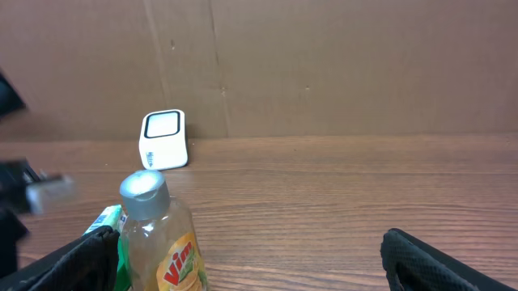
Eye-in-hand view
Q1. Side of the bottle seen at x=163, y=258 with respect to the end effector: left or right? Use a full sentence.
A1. To center on the bottle seen at x=163, y=258, the arm must translate left.

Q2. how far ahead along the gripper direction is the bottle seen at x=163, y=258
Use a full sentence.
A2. In the pointing direction, the distance still to close between the jaws and the bottle seen at x=163, y=258 is 6.8 centimeters.

